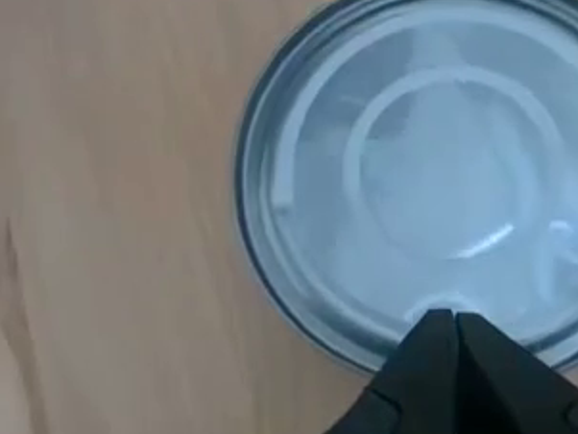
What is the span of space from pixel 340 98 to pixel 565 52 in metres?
0.043

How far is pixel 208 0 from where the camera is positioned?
0.553 feet

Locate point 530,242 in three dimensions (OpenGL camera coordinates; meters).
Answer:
(0.044, -0.005, -0.107)

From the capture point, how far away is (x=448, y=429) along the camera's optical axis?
6.3 centimetres

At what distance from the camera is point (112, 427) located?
0.146 metres

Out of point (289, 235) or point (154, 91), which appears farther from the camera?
point (154, 91)

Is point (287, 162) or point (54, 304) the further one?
point (54, 304)

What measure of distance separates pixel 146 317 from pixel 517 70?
9.9 centimetres

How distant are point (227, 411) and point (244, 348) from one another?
0.046ft

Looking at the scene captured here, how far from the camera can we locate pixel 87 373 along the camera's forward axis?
0.151 m

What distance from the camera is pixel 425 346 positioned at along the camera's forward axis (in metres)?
0.086

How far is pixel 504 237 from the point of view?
0.108m

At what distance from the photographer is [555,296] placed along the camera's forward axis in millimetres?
105

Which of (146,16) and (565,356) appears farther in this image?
(146,16)

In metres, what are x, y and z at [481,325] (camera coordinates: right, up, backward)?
(0.030, -0.017, -0.094)

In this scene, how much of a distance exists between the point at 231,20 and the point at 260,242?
0.075 meters

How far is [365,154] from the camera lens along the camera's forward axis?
116mm
